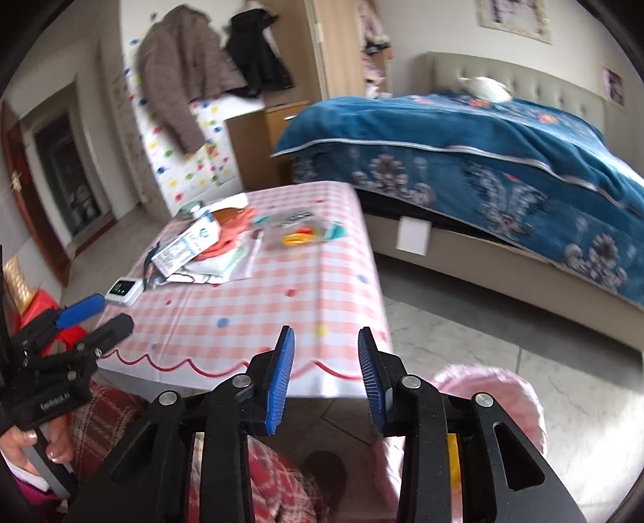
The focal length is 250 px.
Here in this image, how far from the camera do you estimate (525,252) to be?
1.523ft

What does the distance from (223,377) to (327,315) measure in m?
0.126

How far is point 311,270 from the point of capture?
0.317 meters

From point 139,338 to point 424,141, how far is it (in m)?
0.617

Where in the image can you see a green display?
(124, 289)

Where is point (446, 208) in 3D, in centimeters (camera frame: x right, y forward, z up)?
(28.7, 52.5, 15.3)

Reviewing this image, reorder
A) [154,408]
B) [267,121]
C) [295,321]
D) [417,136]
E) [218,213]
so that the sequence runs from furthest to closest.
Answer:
[267,121] → [417,136] → [218,213] → [295,321] → [154,408]

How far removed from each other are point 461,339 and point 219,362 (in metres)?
0.674

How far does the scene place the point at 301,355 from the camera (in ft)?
0.741

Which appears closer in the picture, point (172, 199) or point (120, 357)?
point (120, 357)

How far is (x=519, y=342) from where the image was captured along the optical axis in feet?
1.919

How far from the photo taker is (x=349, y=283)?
30.3 cm

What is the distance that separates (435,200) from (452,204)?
4.3 centimetres

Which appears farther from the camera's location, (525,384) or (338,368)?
(525,384)

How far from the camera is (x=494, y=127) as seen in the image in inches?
14.21

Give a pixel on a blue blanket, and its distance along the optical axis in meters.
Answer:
[484, 161], 0.396 meters

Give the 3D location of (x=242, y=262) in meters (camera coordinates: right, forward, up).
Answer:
(-0.118, 0.338, 0.015)

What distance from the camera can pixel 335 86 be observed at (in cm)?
136.8

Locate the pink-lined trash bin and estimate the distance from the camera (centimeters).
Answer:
(503, 386), 29.5 centimeters

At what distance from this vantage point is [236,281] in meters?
0.319
